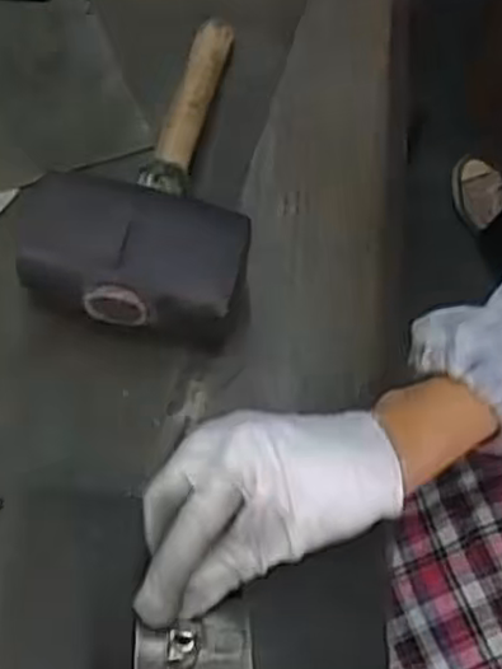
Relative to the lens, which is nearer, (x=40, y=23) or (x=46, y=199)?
(x=46, y=199)

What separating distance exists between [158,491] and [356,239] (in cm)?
21.0

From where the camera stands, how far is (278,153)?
53.1 centimetres

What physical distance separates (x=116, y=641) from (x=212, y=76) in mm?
330

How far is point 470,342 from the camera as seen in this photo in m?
0.414

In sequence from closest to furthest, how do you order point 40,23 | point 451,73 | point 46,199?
point 46,199 → point 40,23 → point 451,73

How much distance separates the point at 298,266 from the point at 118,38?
200mm

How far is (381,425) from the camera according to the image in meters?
0.417

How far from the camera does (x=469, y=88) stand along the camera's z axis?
133.0cm

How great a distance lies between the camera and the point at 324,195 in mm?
531

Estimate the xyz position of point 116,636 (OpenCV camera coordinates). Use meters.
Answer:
(-0.064, 0.141, 0.405)

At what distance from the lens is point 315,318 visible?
0.502m

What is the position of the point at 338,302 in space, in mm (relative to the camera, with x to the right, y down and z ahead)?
(51, -20, 509)

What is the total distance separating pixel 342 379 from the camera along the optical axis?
48.5 centimetres

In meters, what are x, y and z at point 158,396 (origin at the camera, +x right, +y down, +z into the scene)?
(-0.051, 0.033, 0.469)

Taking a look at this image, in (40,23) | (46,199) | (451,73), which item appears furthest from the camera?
(451,73)

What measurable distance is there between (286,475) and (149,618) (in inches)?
3.42

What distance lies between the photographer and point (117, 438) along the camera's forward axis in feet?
1.497

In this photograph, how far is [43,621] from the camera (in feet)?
1.325

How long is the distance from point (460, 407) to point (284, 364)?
10.8cm

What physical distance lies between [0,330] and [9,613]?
151 millimetres

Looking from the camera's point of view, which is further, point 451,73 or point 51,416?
point 451,73
